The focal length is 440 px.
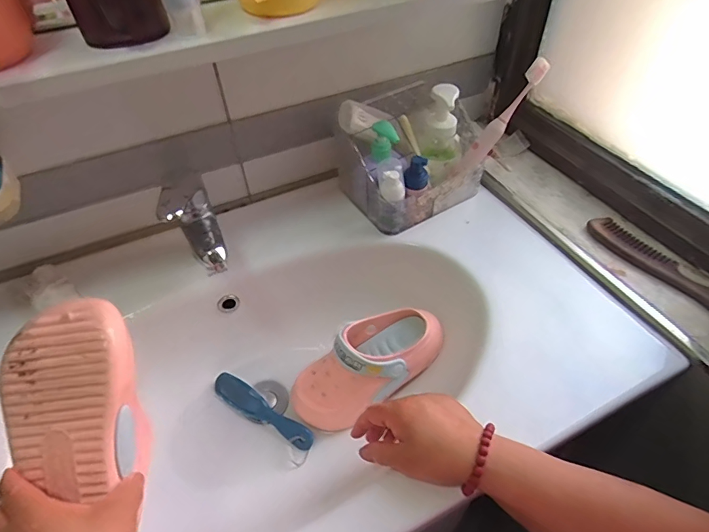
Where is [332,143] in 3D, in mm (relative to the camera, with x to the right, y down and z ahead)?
(-33, -183, 658)

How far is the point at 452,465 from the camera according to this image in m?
0.37

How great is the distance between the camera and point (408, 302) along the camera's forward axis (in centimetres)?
62.2

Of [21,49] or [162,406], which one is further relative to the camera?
[162,406]

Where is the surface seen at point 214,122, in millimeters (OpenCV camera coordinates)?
(-183, -186, 573)

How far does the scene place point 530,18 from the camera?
2.135 feet

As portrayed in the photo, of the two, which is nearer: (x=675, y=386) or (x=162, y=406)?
(x=675, y=386)

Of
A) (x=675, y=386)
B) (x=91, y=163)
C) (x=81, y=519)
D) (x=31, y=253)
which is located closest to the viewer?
(x=81, y=519)

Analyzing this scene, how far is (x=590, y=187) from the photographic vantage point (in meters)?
0.65

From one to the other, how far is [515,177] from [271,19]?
438mm

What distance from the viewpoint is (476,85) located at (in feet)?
2.46

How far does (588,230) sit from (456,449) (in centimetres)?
37.6

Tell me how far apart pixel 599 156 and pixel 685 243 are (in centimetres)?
16.0

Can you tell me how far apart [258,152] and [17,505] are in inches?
18.52

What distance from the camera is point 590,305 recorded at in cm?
52.7

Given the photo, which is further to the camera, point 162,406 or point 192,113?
point 162,406

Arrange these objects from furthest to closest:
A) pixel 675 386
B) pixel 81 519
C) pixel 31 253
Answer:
pixel 31 253 → pixel 675 386 → pixel 81 519

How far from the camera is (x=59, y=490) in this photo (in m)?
0.34

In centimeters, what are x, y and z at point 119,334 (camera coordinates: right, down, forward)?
(-19.4, 5.6, 36.3)

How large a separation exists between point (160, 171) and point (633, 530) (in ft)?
2.03

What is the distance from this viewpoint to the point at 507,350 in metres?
0.56

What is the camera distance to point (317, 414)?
561 mm

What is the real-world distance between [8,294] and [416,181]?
1.802ft
